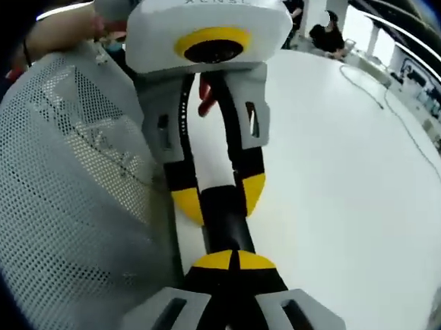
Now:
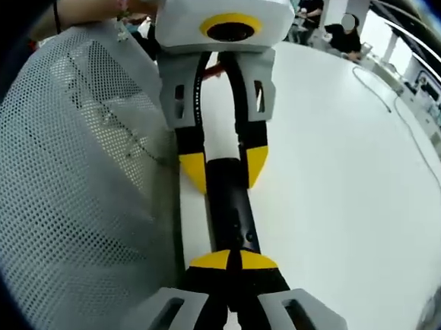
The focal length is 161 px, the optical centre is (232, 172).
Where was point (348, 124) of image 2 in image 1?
[342, 128]
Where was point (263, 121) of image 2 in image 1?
[258, 147]
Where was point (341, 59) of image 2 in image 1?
[326, 59]
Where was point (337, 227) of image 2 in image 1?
[341, 242]
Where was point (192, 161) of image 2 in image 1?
[185, 197]
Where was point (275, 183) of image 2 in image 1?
[275, 208]
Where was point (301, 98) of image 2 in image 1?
[292, 107]
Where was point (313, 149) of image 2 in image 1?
[310, 164]
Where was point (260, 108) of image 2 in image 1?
[254, 131]
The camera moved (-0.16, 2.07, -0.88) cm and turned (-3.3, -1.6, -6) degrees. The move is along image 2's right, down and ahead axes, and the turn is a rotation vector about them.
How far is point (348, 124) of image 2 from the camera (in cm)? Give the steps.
Match in image 1: (342, 128)
Lens distortion: too large to triangulate
Depth ≈ 24.2 cm
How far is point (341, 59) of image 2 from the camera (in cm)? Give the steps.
Match in image 1: (326, 59)
Lens distortion: too large to triangulate
Depth ≈ 53.1 cm
